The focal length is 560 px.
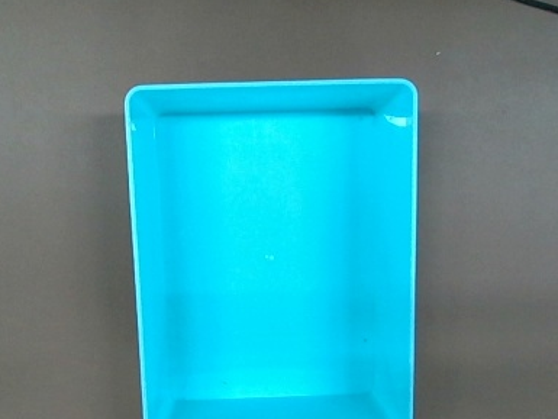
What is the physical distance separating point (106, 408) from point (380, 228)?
33.5 cm

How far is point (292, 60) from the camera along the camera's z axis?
1.828 ft

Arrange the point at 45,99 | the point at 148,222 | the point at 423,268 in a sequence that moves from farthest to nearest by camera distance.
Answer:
the point at 423,268 > the point at 45,99 > the point at 148,222

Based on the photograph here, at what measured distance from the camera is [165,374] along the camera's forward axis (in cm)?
53.9

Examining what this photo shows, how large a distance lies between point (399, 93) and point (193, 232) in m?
0.231

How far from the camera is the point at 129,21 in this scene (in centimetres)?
54.4

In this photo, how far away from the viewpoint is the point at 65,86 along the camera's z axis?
543 mm

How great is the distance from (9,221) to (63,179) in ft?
0.227

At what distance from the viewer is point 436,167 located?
1.879ft

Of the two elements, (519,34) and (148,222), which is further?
(519,34)

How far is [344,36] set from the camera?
560 mm

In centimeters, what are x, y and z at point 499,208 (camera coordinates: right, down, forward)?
(22.2, 0.0, 58.0)

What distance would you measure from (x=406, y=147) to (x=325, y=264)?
154mm

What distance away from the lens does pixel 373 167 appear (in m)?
0.549

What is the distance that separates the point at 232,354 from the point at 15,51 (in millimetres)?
364

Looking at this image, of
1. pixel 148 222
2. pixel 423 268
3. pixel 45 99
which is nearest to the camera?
pixel 148 222

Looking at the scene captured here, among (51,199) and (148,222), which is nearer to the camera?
(148,222)

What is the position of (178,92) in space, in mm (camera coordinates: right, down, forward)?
(-81, -94, 460)

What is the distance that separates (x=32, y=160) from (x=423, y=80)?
390 millimetres

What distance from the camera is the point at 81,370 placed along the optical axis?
1.829ft

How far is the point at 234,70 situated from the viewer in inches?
21.80

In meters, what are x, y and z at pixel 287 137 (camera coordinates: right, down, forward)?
(0.008, -0.070, 0.559)
